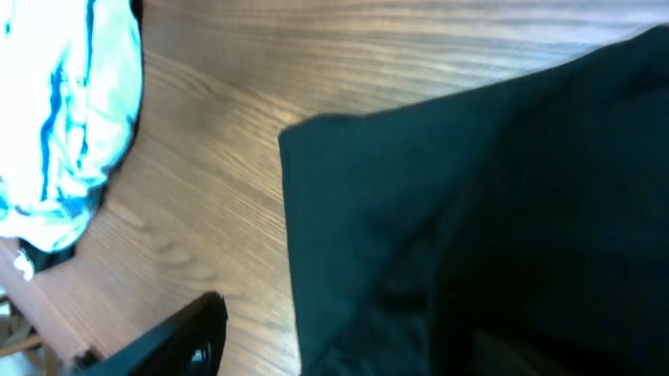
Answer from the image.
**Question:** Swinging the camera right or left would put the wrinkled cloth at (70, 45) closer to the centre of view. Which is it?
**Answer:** left

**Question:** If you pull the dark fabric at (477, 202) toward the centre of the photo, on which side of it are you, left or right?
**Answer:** left

